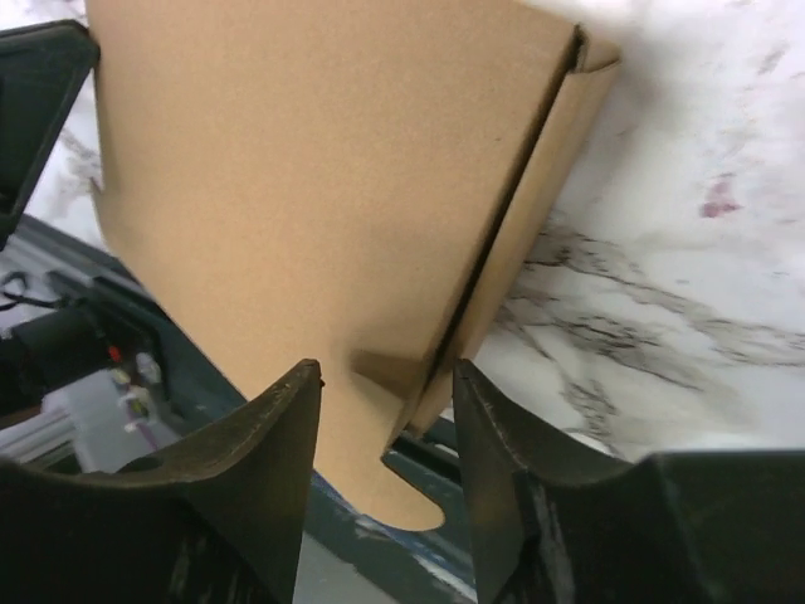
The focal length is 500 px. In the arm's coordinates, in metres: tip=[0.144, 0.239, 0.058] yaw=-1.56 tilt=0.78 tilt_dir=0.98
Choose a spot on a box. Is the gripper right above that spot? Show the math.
Box: at (333, 173)
Spot straight below the gripper: (389, 367)
Gap right in the image ≈ -0.022 m
Gap up in the image ≈ 0.055 m
Image right, in the arm's axes = (cos(yaw), sin(yaw)) = (cos(-1.56), sin(-1.56)) = (0.011, -1.000)
Image up, in the arm's axes = (-sin(yaw), cos(yaw)) = (1.000, 0.011)
Move = gap right · image right + gap up · image up = -0.022 · (0.011, -1.000) + 0.055 · (1.000, 0.011) = (0.055, 0.023) m
New position = tip + move = (0.144, 0.239) + (0.055, 0.023) = (0.199, 0.262) m
Length of the move = √(0.055² + 0.023²) = 0.060 m
Lined up (within 0.02 m)? 0.060 ≥ 0.02, so no
